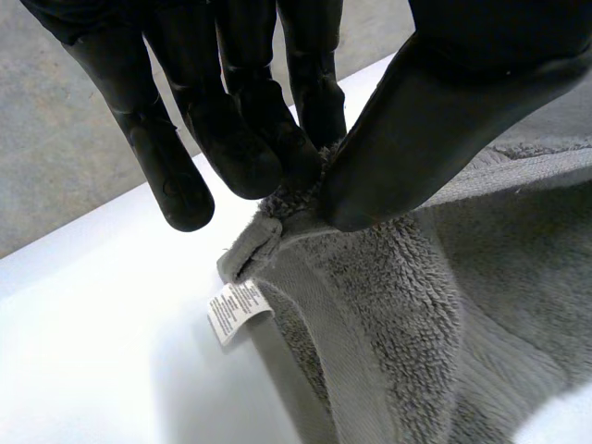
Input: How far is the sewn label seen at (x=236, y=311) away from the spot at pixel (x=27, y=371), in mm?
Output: 188 millimetres
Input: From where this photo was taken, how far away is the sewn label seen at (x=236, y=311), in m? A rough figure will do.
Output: 0.27 metres
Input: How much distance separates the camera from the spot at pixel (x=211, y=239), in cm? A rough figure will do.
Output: 37 centimetres
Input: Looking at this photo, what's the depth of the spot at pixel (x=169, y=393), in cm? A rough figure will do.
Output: 23 centimetres
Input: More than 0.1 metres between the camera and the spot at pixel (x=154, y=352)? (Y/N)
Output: Y
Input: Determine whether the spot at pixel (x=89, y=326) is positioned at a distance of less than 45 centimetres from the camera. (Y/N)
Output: Y
